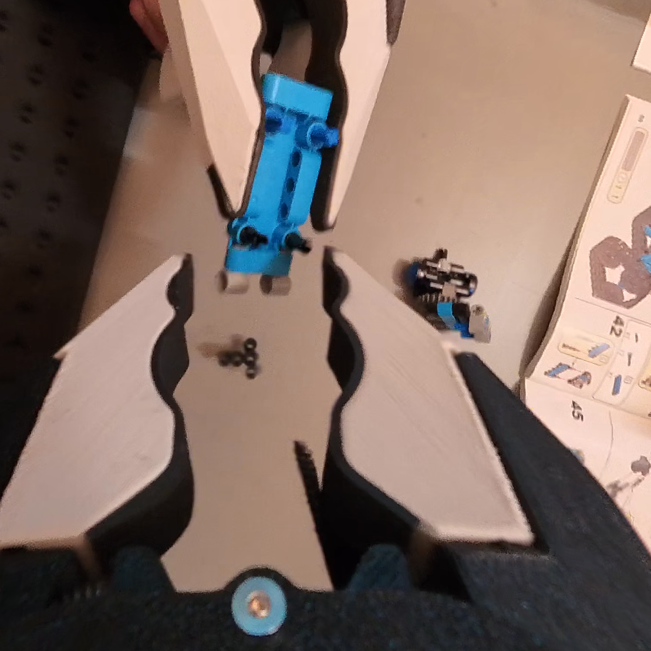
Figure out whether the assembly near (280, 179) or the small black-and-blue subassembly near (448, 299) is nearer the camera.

The assembly.

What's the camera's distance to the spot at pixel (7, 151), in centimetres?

That's 23.3 cm.

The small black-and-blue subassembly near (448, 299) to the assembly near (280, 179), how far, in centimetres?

Around 16.7 cm.

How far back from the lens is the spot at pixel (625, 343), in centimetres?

That's 31.9 cm.

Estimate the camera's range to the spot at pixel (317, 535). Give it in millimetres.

That's 316 mm.

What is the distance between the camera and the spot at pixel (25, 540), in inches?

The spot at pixel (25, 540) sits about 2.3 in away.

